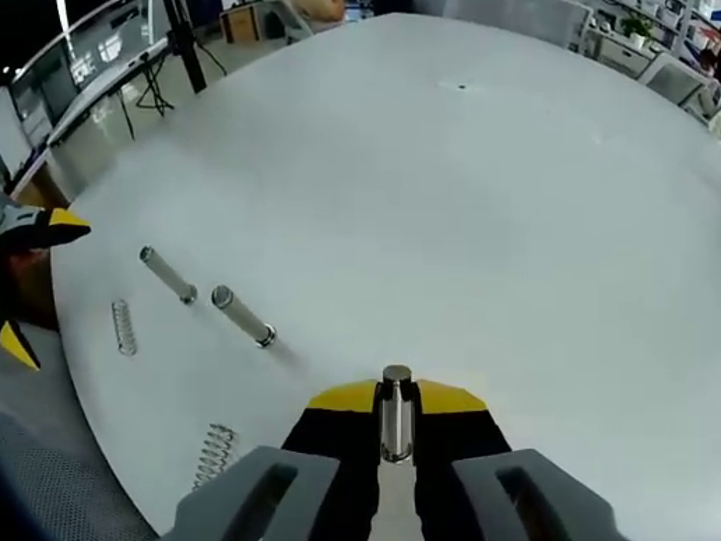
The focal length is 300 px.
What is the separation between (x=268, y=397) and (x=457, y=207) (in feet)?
0.63

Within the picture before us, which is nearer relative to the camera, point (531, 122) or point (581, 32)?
point (531, 122)

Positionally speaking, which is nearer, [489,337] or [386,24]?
[489,337]

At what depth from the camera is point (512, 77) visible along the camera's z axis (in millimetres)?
374

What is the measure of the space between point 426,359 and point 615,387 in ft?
0.44

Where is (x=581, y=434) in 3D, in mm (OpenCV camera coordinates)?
(128, 102, 119)

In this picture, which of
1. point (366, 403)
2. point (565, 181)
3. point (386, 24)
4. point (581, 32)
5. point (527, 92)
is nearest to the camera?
point (366, 403)

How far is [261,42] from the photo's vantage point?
346.8 cm

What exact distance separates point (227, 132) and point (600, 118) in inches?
22.04

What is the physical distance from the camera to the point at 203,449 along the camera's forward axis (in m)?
0.14

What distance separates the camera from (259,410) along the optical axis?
0.16 m

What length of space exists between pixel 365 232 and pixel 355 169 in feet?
0.25

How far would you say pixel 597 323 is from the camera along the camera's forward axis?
0.504ft

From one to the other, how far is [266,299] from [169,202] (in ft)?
0.63

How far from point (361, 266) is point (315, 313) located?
45 mm

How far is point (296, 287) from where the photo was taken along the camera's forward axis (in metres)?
0.20

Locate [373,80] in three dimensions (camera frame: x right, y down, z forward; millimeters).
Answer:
(14, -284, 377)

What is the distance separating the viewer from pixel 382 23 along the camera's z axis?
663 mm

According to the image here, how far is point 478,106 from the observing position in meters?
0.31

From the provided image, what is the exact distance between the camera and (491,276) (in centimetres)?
18.6

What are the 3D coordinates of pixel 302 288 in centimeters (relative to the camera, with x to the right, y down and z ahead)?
(-3.9, 1.2, 19.8)

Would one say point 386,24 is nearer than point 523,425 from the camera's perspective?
No

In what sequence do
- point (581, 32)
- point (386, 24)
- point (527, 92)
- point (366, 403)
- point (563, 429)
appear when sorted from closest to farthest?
1. point (366, 403)
2. point (563, 429)
3. point (527, 92)
4. point (386, 24)
5. point (581, 32)
